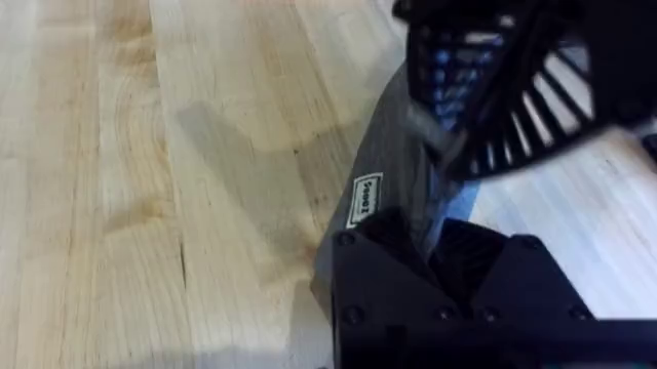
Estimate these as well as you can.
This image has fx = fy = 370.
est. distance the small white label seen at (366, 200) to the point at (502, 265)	80mm
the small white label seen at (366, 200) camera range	204mm
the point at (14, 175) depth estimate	261mm
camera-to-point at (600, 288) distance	274mm
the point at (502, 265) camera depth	141mm
